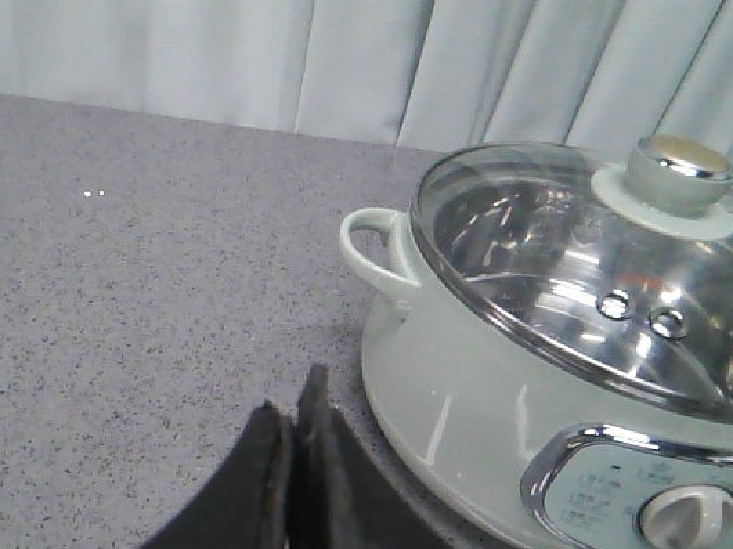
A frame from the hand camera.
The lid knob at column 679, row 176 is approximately 4.4 centimeters in width.
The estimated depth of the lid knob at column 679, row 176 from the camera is 31.3 centimeters.
